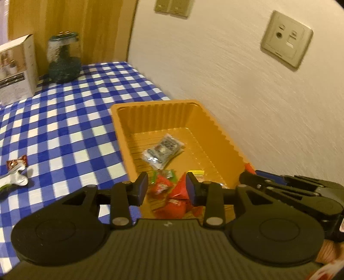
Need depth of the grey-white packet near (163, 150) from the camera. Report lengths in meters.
0.305 meters

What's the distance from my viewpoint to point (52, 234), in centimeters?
4.2 centimeters

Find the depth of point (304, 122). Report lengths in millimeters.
209 millimeters

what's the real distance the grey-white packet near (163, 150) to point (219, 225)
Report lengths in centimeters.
25.0 centimeters

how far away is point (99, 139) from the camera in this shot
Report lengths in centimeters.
31.8 centimeters

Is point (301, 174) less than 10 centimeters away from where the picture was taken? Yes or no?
no

